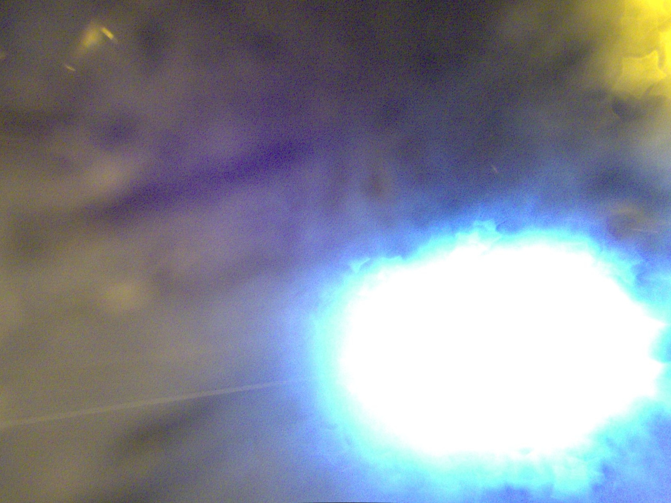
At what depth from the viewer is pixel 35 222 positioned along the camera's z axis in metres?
5.19

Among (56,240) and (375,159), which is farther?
(375,159)

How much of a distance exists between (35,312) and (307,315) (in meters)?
3.58

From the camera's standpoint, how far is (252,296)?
641 centimetres

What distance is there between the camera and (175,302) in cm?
587

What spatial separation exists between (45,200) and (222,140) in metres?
2.34

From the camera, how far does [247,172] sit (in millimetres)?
6426

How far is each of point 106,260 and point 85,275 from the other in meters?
0.30

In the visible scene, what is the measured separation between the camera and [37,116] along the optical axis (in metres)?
5.12

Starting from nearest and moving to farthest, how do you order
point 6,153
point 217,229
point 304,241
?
1. point 6,153
2. point 217,229
3. point 304,241

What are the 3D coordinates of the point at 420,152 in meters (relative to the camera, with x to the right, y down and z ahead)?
(1.65, -1.84, 7.92)

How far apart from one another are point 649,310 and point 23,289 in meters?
6.68

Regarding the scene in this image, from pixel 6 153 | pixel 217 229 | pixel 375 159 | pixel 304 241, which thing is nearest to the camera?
pixel 6 153

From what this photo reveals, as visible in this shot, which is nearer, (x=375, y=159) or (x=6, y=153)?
(x=6, y=153)

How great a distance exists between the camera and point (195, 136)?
6030 mm

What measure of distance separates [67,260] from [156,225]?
1126 millimetres

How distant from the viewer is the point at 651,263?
3.57 metres

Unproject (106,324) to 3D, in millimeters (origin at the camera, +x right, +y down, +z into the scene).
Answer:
(-2959, 907, 5449)

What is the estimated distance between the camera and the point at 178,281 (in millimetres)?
5939

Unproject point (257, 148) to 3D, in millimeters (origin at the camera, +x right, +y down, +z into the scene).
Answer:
(-1204, -1532, 6422)

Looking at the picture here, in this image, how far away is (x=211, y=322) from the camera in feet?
19.8

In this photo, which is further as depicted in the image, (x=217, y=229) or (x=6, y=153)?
(x=217, y=229)

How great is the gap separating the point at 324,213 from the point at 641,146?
396 inches
